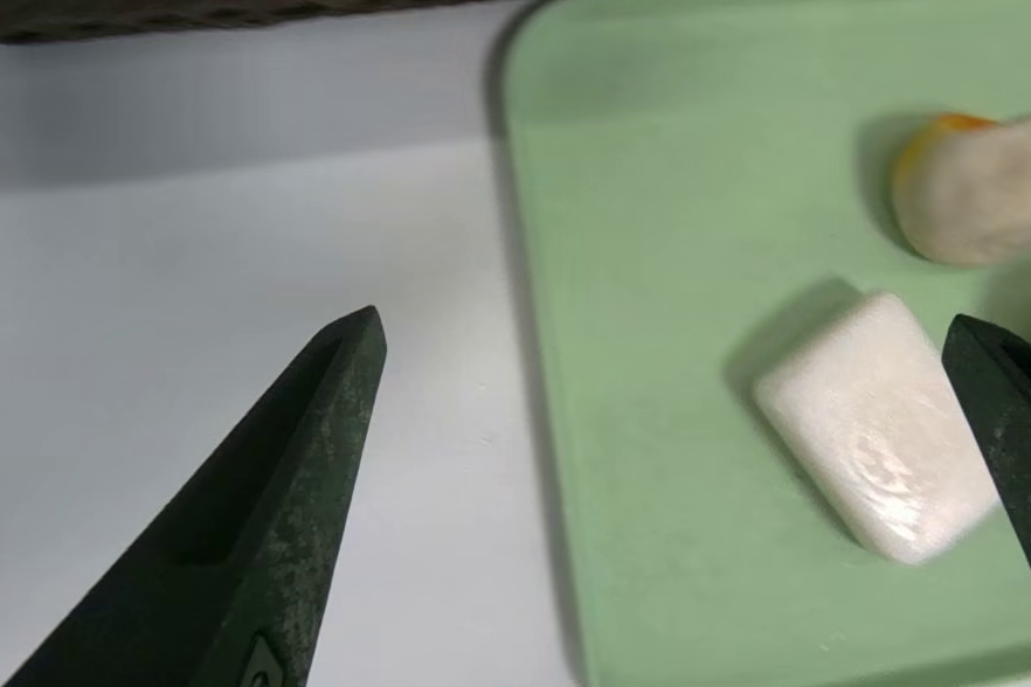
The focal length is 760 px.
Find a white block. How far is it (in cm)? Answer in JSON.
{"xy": [856, 401], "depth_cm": 25.6}
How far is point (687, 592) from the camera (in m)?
0.275
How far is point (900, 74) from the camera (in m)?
0.288
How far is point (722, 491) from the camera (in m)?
0.277
